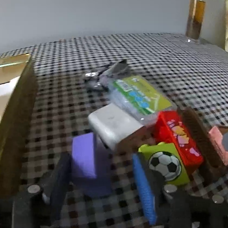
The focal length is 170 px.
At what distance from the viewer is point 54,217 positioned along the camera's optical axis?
0.063 metres

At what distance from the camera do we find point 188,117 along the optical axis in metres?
0.177

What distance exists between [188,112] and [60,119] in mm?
152

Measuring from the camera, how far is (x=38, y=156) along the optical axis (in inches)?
5.73

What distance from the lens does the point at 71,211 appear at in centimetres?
11.0

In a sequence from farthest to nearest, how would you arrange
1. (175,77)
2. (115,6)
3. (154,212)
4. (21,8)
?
(115,6), (21,8), (175,77), (154,212)

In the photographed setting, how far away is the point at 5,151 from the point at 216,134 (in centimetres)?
18.5

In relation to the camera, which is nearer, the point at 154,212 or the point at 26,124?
the point at 154,212

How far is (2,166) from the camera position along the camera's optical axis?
0.096m

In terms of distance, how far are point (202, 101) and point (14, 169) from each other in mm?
258

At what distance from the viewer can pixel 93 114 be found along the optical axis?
0.165 metres

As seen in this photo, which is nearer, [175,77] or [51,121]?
[51,121]

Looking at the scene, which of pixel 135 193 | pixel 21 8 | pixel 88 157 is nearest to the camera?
pixel 88 157

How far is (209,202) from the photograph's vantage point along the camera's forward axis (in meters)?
0.063

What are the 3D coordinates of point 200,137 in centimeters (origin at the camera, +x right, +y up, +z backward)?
(9.0, -2.4, -15.5)

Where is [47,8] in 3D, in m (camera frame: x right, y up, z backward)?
(-0.173, 0.286, -0.353)

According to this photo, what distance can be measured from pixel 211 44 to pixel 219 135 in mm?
553

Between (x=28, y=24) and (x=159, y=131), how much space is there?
1.421 ft

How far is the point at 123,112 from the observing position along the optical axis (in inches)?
6.65

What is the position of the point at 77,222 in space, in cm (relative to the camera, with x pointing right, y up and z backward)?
(-2.6, -8.2, -10.4)

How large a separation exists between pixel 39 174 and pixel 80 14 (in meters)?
0.429

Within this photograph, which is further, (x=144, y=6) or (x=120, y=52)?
(x=144, y=6)

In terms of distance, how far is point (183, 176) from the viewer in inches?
4.18
